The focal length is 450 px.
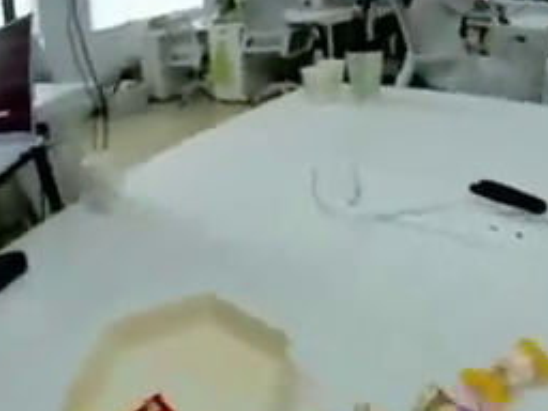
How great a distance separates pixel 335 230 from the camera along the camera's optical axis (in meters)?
0.559

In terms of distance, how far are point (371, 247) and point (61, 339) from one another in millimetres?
376

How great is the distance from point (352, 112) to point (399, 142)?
0.217 meters

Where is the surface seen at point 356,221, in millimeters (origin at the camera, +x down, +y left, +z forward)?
(21, -105, 571)

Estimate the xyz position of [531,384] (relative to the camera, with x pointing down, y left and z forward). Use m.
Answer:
(0.149, -0.199, 0.302)

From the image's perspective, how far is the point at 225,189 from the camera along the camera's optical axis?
2.313 feet

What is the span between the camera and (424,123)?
864 millimetres

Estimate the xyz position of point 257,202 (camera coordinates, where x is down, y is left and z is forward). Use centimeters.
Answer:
(-0.5, 2.3, 65.4)

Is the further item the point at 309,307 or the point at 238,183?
the point at 238,183

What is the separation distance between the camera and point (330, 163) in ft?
2.419

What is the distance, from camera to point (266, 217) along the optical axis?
61.3cm

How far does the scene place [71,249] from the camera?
617mm

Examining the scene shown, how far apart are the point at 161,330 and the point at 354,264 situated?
8.67 inches

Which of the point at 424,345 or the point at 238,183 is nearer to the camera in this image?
the point at 424,345

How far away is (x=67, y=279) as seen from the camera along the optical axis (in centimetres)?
55.1

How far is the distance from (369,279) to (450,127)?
499 mm

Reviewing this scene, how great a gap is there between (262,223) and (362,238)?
13.8 centimetres

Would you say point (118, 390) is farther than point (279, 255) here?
No

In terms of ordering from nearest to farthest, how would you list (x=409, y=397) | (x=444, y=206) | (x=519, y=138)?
(x=409, y=397) < (x=444, y=206) < (x=519, y=138)

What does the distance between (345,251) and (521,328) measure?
219 mm

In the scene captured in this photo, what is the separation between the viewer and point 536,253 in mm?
450

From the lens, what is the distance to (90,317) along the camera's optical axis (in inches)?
18.85

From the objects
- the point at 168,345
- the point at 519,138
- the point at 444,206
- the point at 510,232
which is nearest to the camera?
the point at 168,345
